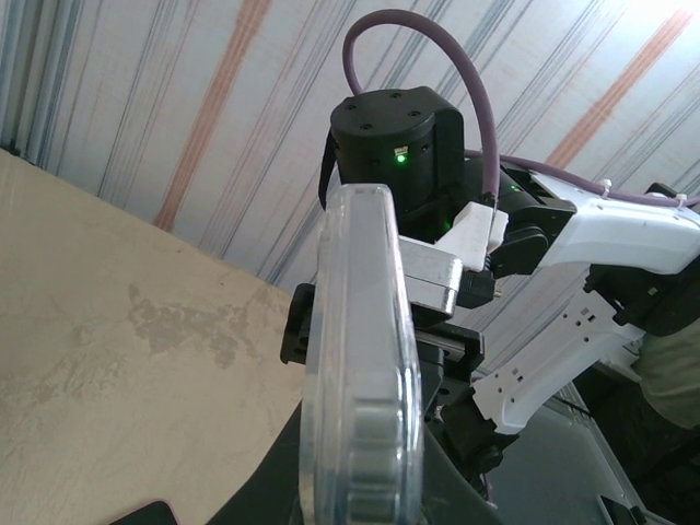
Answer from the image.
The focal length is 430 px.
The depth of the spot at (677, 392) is 46 inches.
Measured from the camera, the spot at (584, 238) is 12 inches away.
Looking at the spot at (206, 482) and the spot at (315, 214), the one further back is the spot at (315, 214).
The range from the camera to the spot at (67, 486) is 14 inches.
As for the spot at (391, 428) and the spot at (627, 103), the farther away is the spot at (627, 103).
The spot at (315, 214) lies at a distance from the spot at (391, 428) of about 28 inches.
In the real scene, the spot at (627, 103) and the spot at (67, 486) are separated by 34 inches, point to point.
